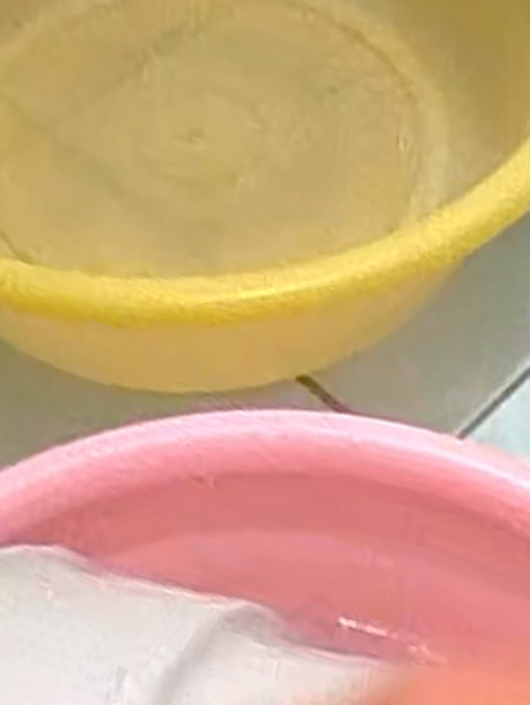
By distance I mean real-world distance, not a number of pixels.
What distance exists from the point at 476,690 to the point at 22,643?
0.17m

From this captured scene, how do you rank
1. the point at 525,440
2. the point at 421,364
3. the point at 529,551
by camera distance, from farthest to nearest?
the point at 421,364, the point at 525,440, the point at 529,551

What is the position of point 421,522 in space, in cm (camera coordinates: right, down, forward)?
(6.2, 6.8, 49.4)

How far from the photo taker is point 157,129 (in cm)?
71.7

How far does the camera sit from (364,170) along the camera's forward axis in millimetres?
711

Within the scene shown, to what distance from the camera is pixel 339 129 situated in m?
0.72

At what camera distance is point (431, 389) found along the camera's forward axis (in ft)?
2.34

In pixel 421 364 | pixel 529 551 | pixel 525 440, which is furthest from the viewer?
pixel 421 364

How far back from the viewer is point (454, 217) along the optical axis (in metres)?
0.54

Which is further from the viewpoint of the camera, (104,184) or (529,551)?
(104,184)

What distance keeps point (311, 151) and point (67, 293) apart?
247mm

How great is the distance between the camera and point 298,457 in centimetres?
49.2

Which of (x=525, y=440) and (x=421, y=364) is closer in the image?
(x=525, y=440)

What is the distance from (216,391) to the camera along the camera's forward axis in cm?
65.2

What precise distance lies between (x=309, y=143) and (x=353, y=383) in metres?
0.14

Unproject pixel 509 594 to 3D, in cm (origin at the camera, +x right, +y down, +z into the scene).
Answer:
(9.6, 9.5, 48.7)

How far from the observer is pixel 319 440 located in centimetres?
48.9

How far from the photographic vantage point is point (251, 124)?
28.40 inches

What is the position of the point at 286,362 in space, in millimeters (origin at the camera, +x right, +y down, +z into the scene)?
(11, 5, 646)

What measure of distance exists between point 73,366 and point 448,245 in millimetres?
223

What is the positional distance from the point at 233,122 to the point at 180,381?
0.17 meters

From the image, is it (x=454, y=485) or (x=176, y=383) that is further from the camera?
(x=176, y=383)

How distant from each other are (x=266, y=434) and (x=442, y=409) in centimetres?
24.9
